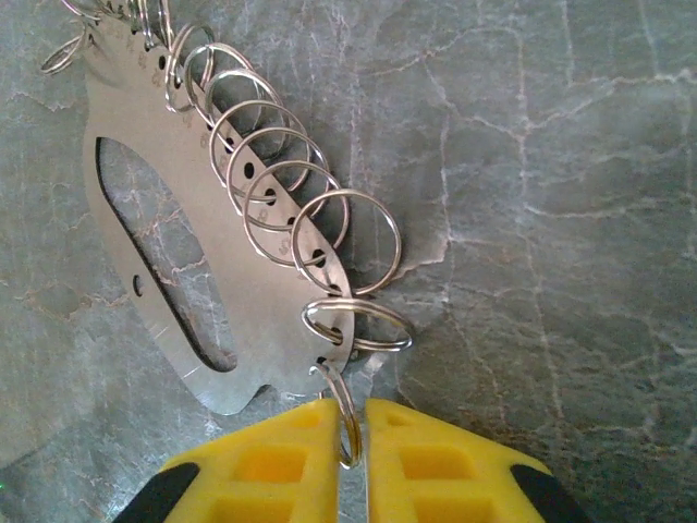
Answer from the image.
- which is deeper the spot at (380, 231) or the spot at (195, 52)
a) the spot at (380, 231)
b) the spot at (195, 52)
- b)
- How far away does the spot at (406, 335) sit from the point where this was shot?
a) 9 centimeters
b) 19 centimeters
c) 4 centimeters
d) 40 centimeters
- a)
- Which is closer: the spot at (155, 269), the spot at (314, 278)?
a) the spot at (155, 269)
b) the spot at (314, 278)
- b)
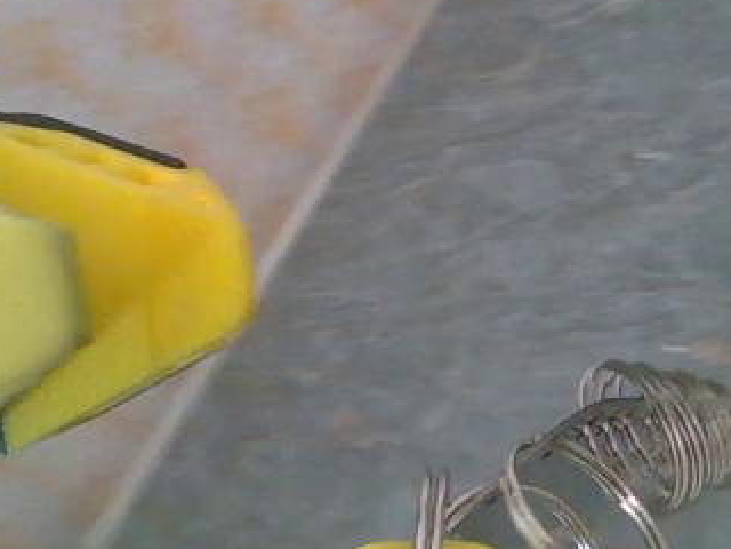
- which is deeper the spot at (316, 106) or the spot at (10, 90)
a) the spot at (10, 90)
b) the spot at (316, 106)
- b)
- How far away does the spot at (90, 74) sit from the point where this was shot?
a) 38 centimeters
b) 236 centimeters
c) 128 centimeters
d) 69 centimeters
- d)
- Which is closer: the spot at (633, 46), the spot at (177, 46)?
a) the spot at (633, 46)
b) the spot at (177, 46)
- a)
